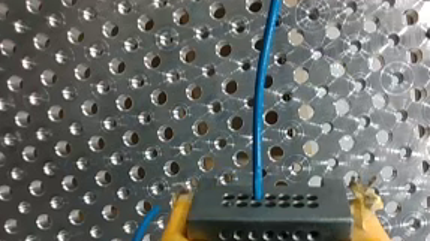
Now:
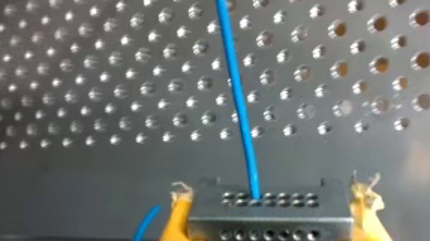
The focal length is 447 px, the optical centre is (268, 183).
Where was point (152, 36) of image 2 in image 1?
out of view
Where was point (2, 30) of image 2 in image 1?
out of view
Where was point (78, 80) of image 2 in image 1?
out of view
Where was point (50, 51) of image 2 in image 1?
out of view
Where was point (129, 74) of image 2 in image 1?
out of view
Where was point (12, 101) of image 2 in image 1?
out of view
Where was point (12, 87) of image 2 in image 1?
out of view
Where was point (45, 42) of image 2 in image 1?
out of view
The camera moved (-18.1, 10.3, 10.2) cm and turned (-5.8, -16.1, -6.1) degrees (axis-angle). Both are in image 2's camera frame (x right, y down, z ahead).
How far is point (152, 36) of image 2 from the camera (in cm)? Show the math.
In image 1: out of view, so can't triangulate
Depth: about 27.1 cm
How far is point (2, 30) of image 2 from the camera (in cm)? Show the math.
In image 1: out of view, so can't triangulate
Depth: about 30.9 cm
